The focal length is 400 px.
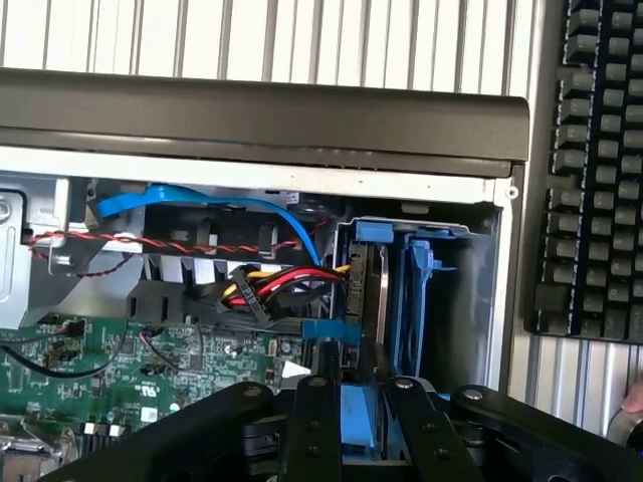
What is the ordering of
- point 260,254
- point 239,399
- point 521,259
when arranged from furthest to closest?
1. point 521,259
2. point 260,254
3. point 239,399

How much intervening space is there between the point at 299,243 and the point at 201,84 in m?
0.101

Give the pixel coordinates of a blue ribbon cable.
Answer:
(202, 201)

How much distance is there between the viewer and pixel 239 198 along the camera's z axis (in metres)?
0.191

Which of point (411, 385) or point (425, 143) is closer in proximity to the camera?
point (411, 385)

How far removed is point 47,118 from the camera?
16.9 cm

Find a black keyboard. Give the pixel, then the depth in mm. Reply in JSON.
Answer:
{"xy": [593, 162], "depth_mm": 295}

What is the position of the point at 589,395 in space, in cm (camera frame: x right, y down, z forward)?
(22.4, 12.5, 32.7)

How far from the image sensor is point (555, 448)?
8.1cm

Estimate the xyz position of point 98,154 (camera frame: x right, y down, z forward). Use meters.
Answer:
(-0.096, -0.040, 0.170)

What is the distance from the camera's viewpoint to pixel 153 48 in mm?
351

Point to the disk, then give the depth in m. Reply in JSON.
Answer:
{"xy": [382, 291], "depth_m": 0.182}

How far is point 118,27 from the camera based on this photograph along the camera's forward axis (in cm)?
35.2

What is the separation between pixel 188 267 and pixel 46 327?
0.591 feet

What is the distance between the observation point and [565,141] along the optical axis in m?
0.294

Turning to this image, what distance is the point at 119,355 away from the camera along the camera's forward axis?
0.325m

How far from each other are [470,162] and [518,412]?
0.100 metres

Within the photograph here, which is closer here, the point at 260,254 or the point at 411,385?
the point at 411,385

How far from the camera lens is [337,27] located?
1.133ft

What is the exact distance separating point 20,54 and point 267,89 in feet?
1.077
